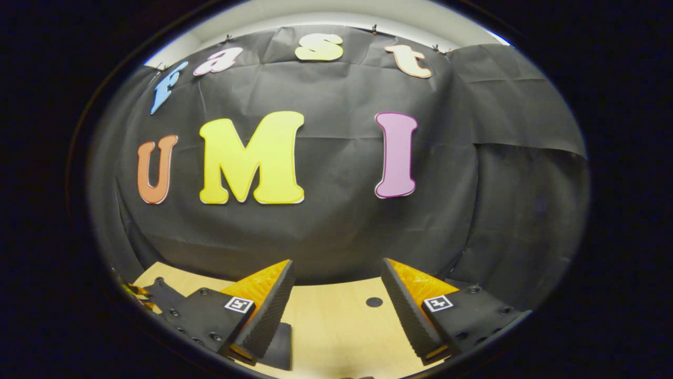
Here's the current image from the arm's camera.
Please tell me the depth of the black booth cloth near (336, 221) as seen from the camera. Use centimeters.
Around 50.7 centimeters
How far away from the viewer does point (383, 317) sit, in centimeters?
Around 35.8 centimeters
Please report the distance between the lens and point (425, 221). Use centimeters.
Around 59.4 centimeters
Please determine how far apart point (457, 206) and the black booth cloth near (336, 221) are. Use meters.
Around 0.531 meters
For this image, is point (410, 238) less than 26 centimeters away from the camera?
No
